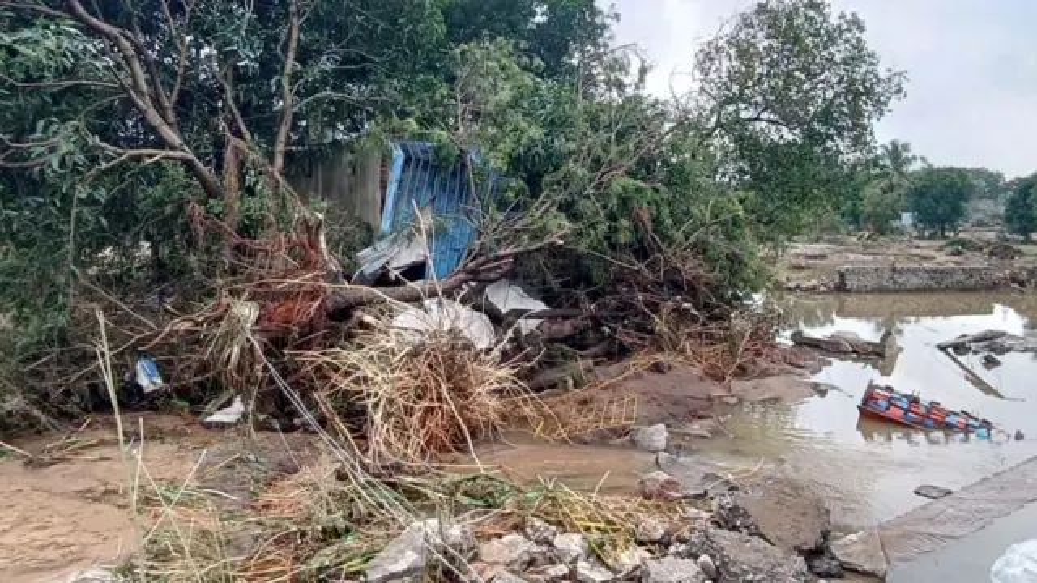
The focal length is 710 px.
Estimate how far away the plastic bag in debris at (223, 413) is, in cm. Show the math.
Edges: (204, 422), (241, 396)
True span ≈ 40.9 cm
Apparent span = √((241 − 204)² + (422 − 396)²) = 45 px
Distance from the camera = focal length × true span / apparent span = 710 × 40.9 / 45 = 645.3 cm
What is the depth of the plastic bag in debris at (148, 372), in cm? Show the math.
Edges: (139, 357), (154, 391)
True span ≈ 35.5 cm
Apparent span = √((154 − 139)² + (391 − 357)²) = 37 px
Distance from the camera = focal length × true span / apparent span = 710 × 35.5 / 37 = 681.2 cm
